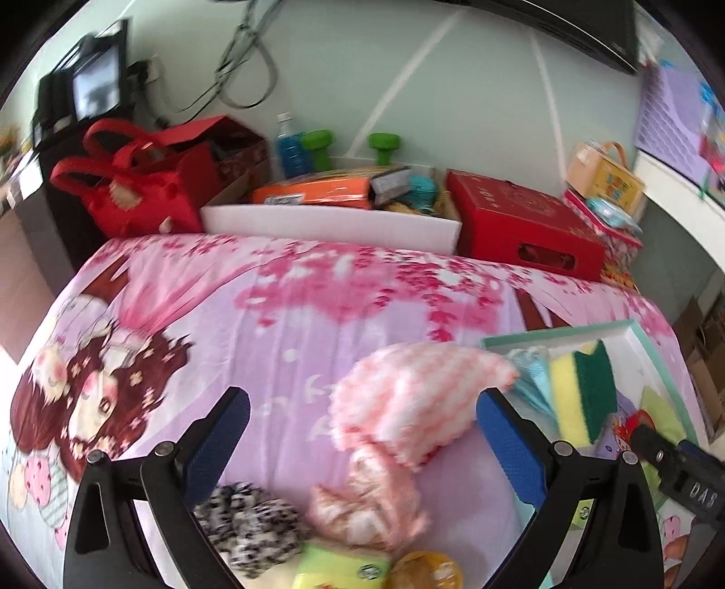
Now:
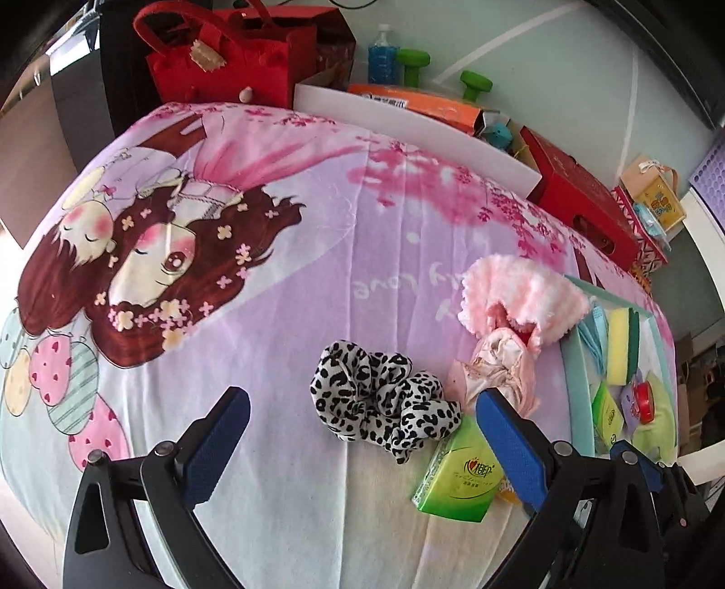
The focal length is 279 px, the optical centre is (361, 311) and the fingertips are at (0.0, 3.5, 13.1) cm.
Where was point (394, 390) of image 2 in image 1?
[241, 517]
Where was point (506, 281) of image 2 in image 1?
[363, 391]
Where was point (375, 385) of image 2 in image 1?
[232, 512]
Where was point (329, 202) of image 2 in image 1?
[213, 336]
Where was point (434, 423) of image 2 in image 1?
[259, 551]
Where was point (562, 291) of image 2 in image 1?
[451, 377]
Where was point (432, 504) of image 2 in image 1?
out of view
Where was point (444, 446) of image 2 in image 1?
[296, 568]
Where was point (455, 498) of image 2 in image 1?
out of view
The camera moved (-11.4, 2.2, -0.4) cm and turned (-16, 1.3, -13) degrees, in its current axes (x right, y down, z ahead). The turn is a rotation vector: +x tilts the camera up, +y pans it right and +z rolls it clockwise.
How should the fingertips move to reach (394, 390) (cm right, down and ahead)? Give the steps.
Match in image 1: (241, 517)
Lens distortion: too large to triangulate
Estimated depth: about 15.0 cm
Right of the camera = (x - centre x) * depth / focal length = (394 - 361) * 15.0 / 279 = 1.8 cm
Down from the camera = (y - centre y) * depth / focal length = (390 - 311) * 15.0 / 279 = 4.2 cm
From the fingertips = (right, down, depth) - fingertips = (1.8, 4.2, 15.0) - (0.0, 3.5, 13.1) = (1.8, 0.7, 1.9) cm
Would the fingertips close on that exact spot? no
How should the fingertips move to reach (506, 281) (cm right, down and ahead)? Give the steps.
Match in image 1: (363, 391)
Lens distortion: too large to triangulate
Estimated depth: about 18.0 cm
Right of the camera: about 10.5 cm
Down from the camera: about -2.2 cm
From the fingertips = (right, down, depth) - fingertips = (10.5, -2.2, 18.0) - (0.0, 3.5, 13.1) = (10.5, -5.7, 4.9) cm
Would the fingertips close on that exact spot? no
